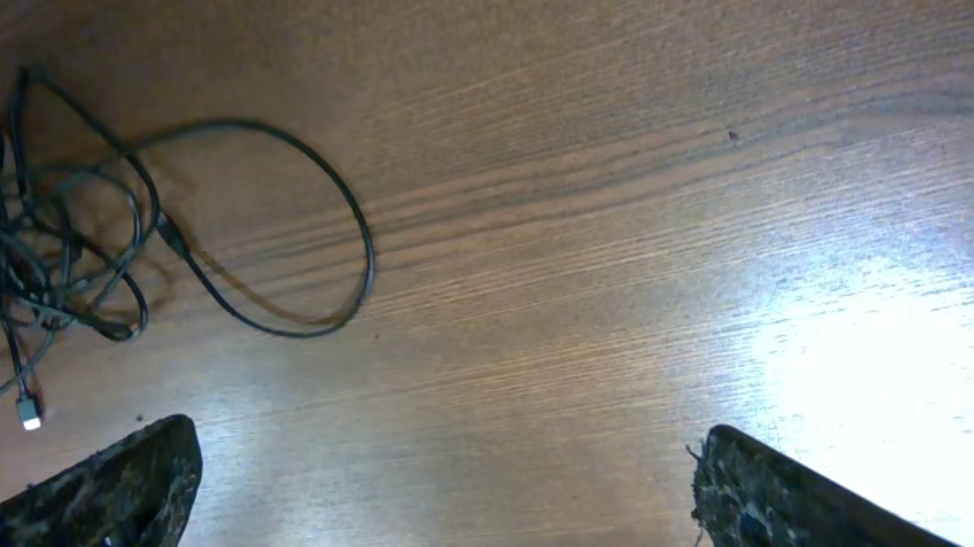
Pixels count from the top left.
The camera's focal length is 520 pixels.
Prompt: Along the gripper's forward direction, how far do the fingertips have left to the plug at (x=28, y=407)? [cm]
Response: about 19.3 centimeters

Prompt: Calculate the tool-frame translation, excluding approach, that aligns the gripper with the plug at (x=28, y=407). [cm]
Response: left by 28.0 centimeters / down by 16.0 centimeters

